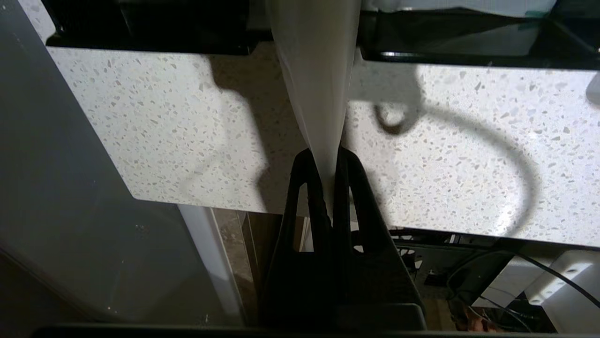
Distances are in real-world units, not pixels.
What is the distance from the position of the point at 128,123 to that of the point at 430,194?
0.764 feet

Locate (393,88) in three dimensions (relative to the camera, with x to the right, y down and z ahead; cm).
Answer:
(5.4, -5.0, 17.8)

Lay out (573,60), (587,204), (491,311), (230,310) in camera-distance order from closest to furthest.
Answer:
(573,60), (587,204), (491,311), (230,310)

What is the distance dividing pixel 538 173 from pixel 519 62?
140mm

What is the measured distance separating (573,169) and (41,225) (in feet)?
4.658

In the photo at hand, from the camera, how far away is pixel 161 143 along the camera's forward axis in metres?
0.234

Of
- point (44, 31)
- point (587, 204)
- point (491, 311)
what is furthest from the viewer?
point (491, 311)

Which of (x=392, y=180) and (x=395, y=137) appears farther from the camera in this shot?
(x=392, y=180)

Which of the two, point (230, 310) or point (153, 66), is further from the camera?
point (230, 310)

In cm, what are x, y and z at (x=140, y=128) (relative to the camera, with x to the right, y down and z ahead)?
(-11.8, -3.4, 22.4)

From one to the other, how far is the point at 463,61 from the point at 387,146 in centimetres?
10.2

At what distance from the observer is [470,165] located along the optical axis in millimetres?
211

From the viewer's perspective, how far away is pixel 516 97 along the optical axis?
17.3 cm

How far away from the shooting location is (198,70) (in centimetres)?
18.4

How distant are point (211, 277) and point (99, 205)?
0.488m

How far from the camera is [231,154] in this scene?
23.1cm

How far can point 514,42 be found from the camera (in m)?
0.111

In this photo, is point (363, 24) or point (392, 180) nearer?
point (363, 24)

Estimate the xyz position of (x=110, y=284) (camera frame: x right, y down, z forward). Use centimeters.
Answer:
(-82.5, 47.8, 130.8)

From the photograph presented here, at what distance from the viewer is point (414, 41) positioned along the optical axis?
0.114 metres

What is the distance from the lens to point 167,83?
0.194m

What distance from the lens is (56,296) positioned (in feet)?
4.290

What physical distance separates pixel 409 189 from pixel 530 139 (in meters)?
0.082
